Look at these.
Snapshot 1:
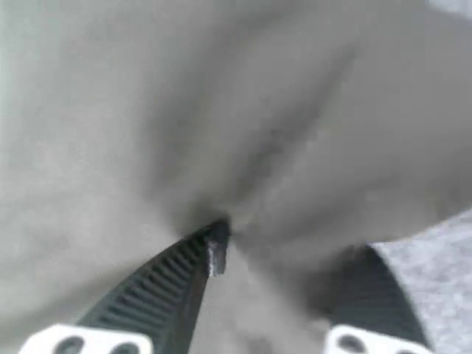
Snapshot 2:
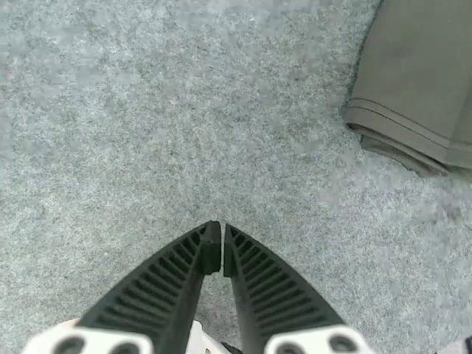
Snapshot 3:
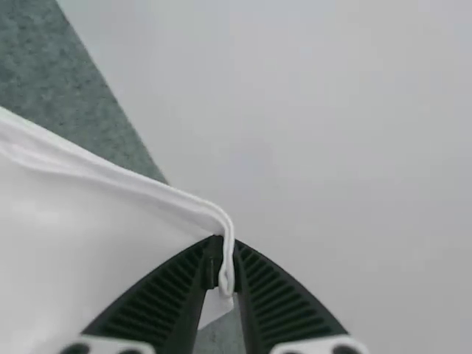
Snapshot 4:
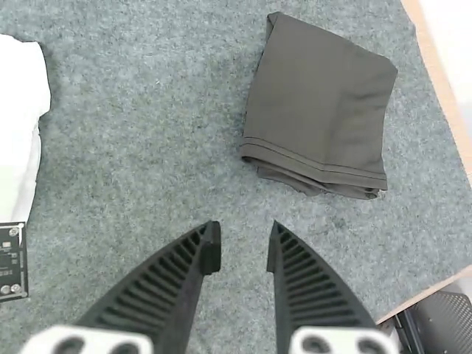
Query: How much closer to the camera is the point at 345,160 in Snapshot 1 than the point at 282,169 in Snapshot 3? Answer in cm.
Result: 22.4 cm
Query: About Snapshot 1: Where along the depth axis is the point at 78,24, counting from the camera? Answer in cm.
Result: approximately 10.0 cm
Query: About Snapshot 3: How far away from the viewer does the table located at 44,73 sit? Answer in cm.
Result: approximately 29.0 cm
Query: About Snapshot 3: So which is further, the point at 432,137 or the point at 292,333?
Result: the point at 432,137
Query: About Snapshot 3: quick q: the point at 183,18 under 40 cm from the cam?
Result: yes
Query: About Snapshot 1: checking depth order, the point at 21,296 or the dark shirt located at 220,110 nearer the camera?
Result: the dark shirt located at 220,110
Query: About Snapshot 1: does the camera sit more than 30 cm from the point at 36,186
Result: no
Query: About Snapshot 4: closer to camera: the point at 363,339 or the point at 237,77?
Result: the point at 363,339
